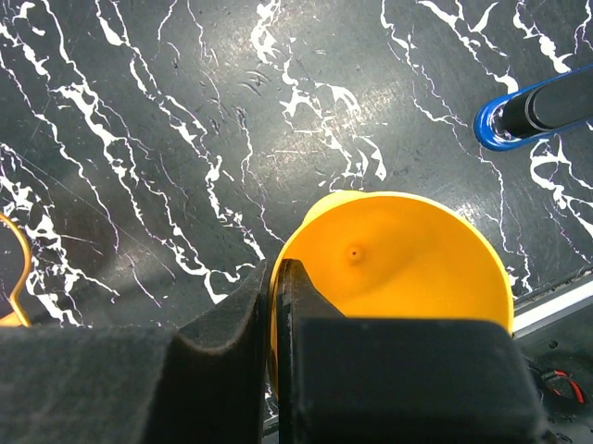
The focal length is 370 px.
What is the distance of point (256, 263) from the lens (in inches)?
11.45

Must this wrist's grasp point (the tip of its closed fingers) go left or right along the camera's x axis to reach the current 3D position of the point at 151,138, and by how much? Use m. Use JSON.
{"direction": "left", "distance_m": 0.109}

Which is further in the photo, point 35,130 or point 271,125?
point 35,130

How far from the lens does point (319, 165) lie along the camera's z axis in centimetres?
27.5

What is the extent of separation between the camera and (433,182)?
0.265 m

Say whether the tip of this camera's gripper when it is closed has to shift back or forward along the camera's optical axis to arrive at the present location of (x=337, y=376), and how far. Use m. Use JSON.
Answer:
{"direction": "back", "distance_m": 0.115}

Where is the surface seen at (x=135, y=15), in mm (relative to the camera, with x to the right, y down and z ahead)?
(-126, -165, 282)

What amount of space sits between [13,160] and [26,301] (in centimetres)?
12.5

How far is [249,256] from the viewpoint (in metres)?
0.291

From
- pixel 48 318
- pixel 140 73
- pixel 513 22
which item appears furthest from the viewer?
pixel 48 318

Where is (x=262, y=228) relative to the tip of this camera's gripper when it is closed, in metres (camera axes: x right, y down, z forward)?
(-0.019, -0.015, 0.137)

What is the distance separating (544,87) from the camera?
194 millimetres

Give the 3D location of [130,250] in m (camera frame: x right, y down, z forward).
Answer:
(-0.140, 0.021, 0.305)

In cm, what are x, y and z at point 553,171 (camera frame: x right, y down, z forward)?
(18.0, -3.8, 25.3)

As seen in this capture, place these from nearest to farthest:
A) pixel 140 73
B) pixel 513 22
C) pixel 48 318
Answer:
pixel 513 22, pixel 140 73, pixel 48 318

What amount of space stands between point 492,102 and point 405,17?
3.36 inches

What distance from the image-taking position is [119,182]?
0.983 ft

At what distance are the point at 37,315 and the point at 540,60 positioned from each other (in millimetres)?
452

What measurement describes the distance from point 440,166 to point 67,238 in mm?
311

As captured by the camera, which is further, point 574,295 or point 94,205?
point 94,205

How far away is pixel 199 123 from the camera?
285mm

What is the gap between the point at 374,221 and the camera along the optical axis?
7.11 inches

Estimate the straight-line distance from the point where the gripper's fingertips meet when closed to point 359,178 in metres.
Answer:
0.144

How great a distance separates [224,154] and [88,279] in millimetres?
164

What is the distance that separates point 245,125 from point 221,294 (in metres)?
0.136

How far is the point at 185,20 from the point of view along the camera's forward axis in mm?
277

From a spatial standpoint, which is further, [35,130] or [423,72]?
[35,130]
